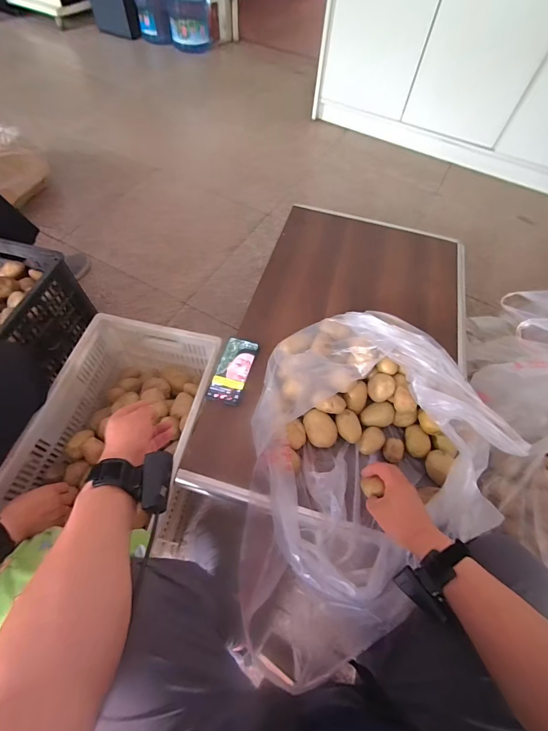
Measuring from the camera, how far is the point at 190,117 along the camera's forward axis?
6.551 ft

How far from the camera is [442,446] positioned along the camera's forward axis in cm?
64.4

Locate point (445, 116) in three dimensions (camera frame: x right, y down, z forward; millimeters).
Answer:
(875, -1269, 1690)

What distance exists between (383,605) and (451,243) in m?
0.992

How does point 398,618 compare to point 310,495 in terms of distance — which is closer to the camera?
point 398,618

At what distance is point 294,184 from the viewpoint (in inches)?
64.41

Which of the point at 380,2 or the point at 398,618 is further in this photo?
the point at 380,2

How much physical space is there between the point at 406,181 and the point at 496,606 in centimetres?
182.4

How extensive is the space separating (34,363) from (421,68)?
2.114 meters

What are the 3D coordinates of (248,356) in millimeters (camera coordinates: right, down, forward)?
(-59, -21, 754)

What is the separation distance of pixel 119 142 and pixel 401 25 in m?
1.515

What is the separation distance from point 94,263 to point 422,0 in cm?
181.5

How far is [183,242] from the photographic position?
1220 millimetres

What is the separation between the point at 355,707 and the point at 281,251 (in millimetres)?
913

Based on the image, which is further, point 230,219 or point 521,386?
point 230,219

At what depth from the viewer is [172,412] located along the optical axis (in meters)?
0.794

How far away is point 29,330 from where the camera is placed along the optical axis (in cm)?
82.4

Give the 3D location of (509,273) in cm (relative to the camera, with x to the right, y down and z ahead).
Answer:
(105.3, -41.2, 148.0)

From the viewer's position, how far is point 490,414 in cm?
62.9

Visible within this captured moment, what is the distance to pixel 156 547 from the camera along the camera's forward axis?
65.9 cm

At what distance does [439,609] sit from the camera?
1.416 ft

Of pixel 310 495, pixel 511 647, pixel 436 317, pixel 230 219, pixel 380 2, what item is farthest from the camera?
pixel 380 2

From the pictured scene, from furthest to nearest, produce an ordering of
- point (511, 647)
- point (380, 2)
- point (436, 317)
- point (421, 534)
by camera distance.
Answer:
1. point (380, 2)
2. point (436, 317)
3. point (421, 534)
4. point (511, 647)
